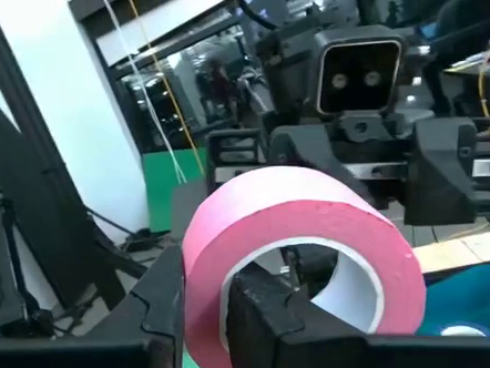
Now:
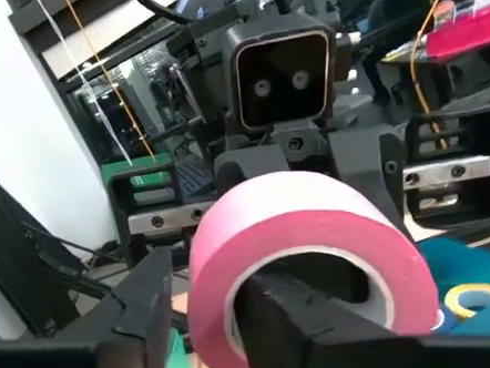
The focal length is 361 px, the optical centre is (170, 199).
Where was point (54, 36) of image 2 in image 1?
[110, 23]
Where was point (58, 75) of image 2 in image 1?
[109, 62]
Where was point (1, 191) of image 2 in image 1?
[67, 174]
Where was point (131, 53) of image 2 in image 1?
[183, 45]
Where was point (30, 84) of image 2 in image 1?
[82, 70]
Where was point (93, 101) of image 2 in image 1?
[140, 88]
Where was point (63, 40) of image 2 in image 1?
[119, 28]
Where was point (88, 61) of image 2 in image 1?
[139, 50]
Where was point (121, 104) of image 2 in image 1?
[165, 94]
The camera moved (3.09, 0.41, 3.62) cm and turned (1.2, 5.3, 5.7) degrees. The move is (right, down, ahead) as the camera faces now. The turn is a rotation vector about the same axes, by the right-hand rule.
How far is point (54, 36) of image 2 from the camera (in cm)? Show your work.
Match in image 1: (110, 23)
Lens distortion: small
With the camera's turn undone = (110, 23) rotated by (-1.2, -5.3, -5.7) degrees = (59, 37)
Shift in x = 59 − 54 = 5 px, too small to triangulate
Depth by eye ≈ 336.8 cm
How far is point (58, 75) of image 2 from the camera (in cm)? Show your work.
Match in image 1: (109, 62)
Lens distortion: small
With the camera's turn undone = (109, 62) rotated by (-1.2, -5.3, -5.7) degrees = (61, 76)
Shift in x = 61 − 58 = 3 px, too small to triangulate
Depth by eye ≈ 349.1 cm
